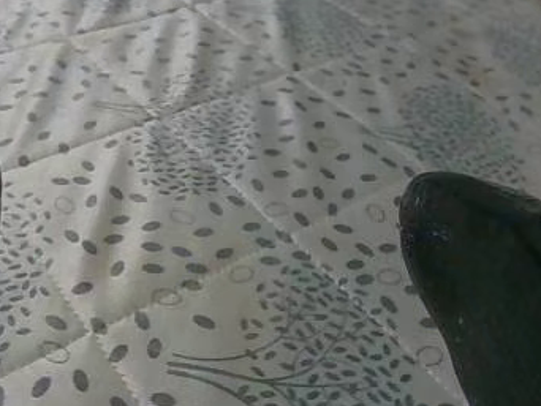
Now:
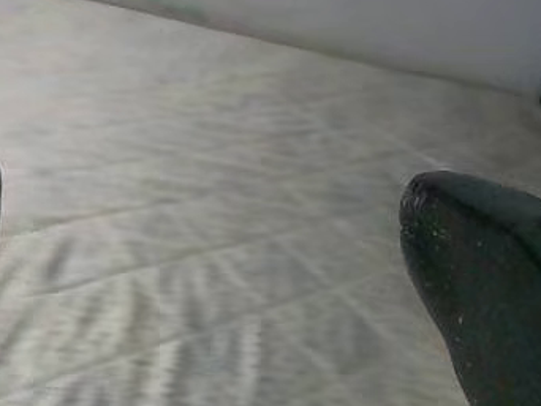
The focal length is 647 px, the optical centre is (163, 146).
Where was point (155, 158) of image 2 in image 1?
out of view
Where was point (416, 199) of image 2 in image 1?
on the gripper
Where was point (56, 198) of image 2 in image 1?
out of view
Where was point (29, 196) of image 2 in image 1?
out of view
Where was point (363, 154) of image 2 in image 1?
out of view
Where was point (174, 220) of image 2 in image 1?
out of view
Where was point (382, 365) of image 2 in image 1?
out of view
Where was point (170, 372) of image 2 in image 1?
out of view
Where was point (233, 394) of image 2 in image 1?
out of view
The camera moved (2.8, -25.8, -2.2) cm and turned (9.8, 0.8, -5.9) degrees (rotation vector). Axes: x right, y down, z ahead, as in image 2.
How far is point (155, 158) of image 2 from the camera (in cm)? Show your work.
Match in image 1: out of view, so can't triangulate
Estimated depth ≈ 86.3 cm
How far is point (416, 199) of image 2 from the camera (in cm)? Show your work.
Match in image 1: it moves with the camera, so can't triangulate
Estimated depth ≈ 9.9 cm
